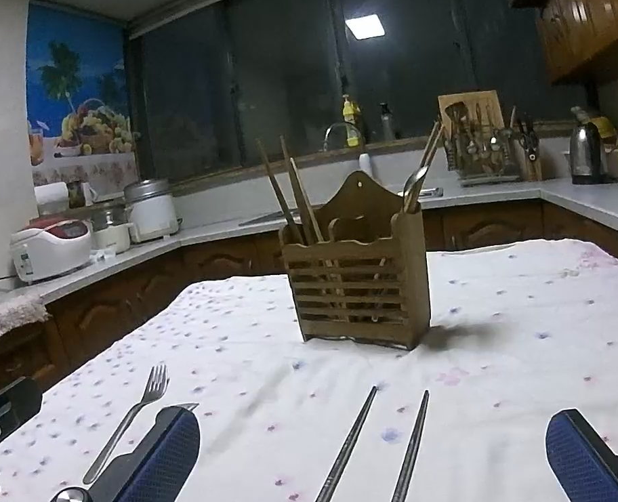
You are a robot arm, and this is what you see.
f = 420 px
Query: In this picture, how far from the camera is pixel x=272, y=263?
A. 1.57 m
B. 0.42 m
C. 0.81 m
Result: A. 1.57 m
Query: In this picture, how far from the camera is pixel x=35, y=131?
A. 1.65 m
B. 0.42 m
C. 0.84 m
Result: A. 1.65 m
Query: In this picture, how far from the camera is pixel x=587, y=179?
A. 0.65 m
B. 2.19 m
C. 1.19 m
Result: C. 1.19 m
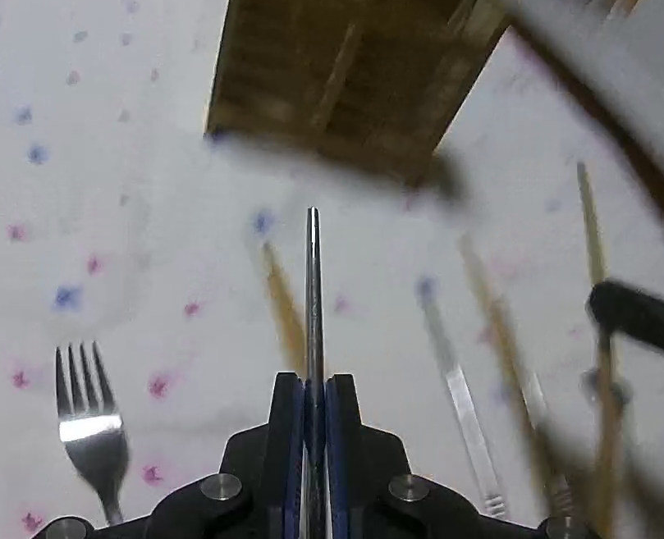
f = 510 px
Query: In this picture, how far from the camera is pixel x=626, y=420?
A. 0.15 m
B. 0.08 m
C. 0.05 m
D. 0.27 m
Result: D. 0.27 m
Query: In this picture, how far from the camera is pixel x=369, y=307?
A. 0.50 m
B. 0.28 m
C. 0.16 m
Result: B. 0.28 m
Query: In this picture, how far from the camera is pixel x=154, y=491?
A. 0.34 m
B. 0.10 m
C. 0.62 m
D. 0.19 m
Result: D. 0.19 m
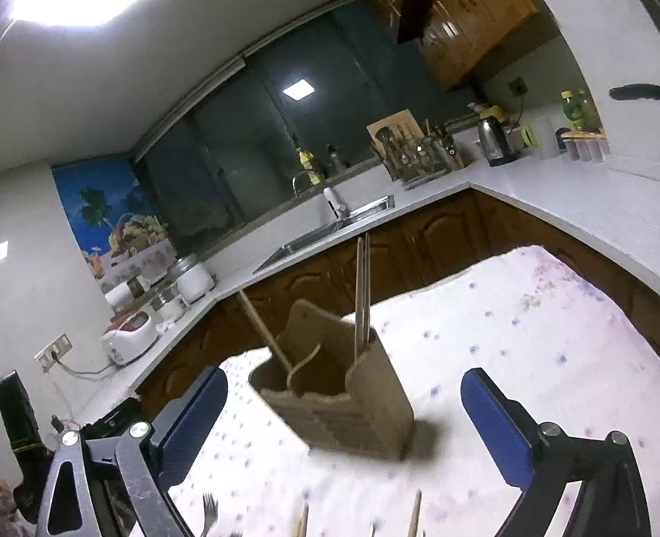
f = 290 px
Query: In this picture, how far from the camera is pixel x=423, y=137?
A. 1.37 m
B. 0.67 m
Result: A. 1.37 m
Query: In this picture, how far from the camera is pixel x=544, y=394?
A. 0.21 m
B. 0.10 m
Result: A. 0.21 m
Query: In this picture, how far from the camera is pixel x=319, y=385?
A. 0.17 m
B. 0.28 m
C. 0.46 m
D. 0.75 m
Result: B. 0.28 m
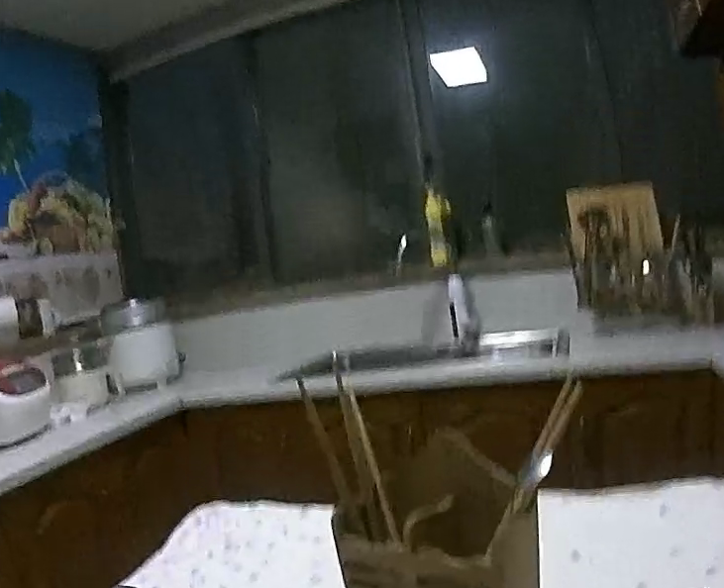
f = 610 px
Query: In this picture, how far from the camera is pixel x=421, y=291?
A. 3.61 m
B. 1.98 m
C. 1.09 m
Result: B. 1.98 m
Query: In this picture, how far from the camera is pixel x=326, y=70?
A. 2.21 m
B. 0.68 m
C. 1.22 m
D. 3.99 m
Result: A. 2.21 m
Query: In this picture, how far from the camera is pixel x=557, y=196?
A. 0.48 m
B. 1.23 m
C. 0.77 m
D. 1.96 m
Result: D. 1.96 m
